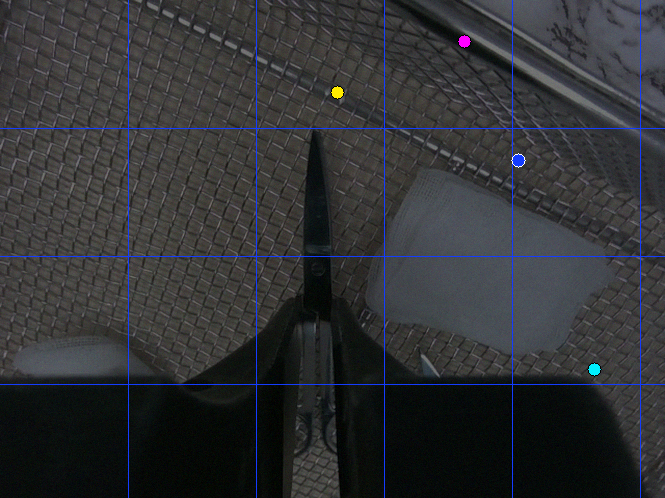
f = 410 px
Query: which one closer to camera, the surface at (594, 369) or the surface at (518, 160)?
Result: the surface at (518, 160)
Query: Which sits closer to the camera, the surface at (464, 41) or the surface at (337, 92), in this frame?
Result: the surface at (464, 41)
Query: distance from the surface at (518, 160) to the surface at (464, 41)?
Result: 7.8 centimeters
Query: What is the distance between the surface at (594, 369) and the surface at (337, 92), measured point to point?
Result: 14.7 centimeters
